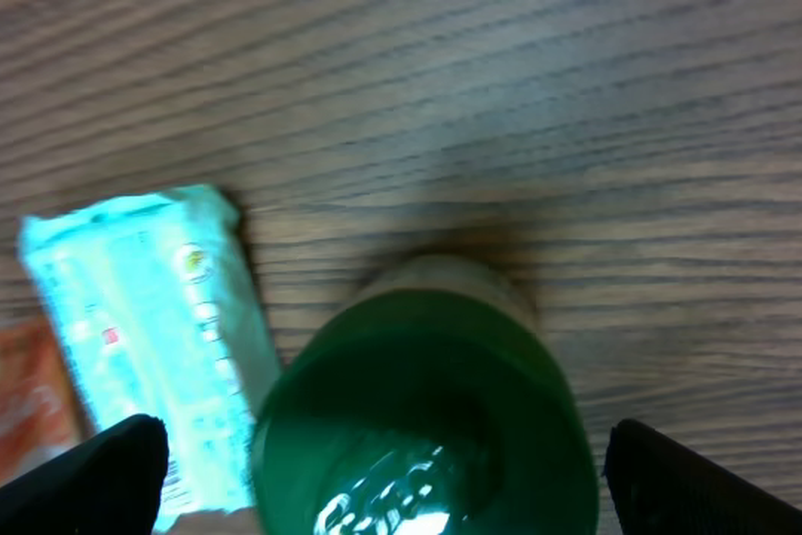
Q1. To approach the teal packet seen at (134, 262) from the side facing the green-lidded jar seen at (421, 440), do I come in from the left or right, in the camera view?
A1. right

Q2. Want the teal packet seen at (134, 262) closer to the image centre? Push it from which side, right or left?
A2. left

